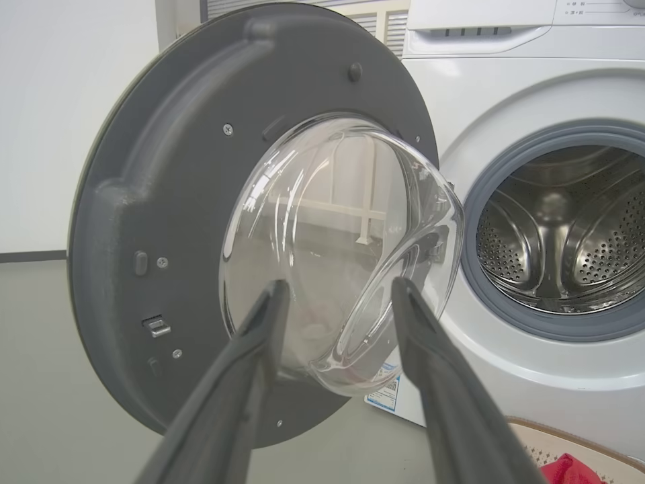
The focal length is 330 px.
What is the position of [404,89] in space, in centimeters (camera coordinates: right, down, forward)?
(9.0, -16.5, 34.4)

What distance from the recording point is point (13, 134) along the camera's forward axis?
1.060 metres

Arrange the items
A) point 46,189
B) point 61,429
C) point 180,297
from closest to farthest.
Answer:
point 180,297 < point 61,429 < point 46,189

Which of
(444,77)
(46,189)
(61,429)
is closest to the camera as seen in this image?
(444,77)

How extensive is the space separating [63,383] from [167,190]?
785mm

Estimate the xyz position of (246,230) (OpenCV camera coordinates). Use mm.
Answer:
(-54, -8, 238)

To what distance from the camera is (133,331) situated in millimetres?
190

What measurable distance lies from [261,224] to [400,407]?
0.582 m

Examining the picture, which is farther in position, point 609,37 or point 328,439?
point 328,439

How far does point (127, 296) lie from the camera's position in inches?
7.32

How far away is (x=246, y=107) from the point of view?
21.6 cm

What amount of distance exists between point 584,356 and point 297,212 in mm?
522

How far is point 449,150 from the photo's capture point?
0.483m

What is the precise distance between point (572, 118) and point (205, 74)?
1.482 feet

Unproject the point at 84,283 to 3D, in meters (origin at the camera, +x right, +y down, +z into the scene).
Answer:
(-0.128, 0.022, 0.180)

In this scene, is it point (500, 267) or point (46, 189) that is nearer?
point (500, 267)

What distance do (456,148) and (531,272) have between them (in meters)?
0.449

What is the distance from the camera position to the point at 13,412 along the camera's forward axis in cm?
64.1

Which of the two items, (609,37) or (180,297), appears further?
(609,37)

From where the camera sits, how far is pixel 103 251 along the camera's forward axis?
0.582 ft

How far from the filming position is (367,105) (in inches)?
11.95

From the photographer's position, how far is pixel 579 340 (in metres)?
0.480

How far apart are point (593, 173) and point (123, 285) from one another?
0.785 meters
